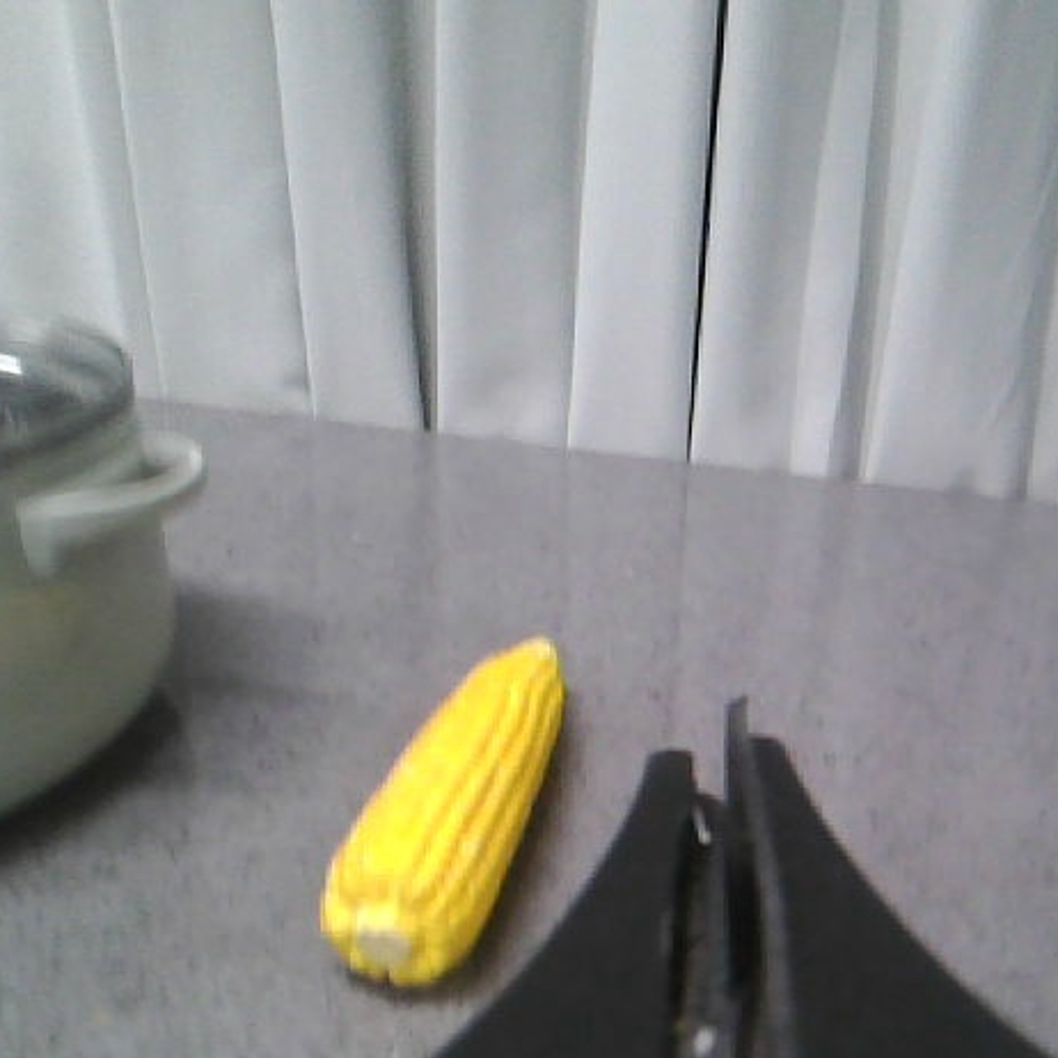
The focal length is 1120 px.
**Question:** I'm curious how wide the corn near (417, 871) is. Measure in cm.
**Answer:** Approximately 4.8 cm

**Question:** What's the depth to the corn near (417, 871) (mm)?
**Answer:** Approximately 340 mm

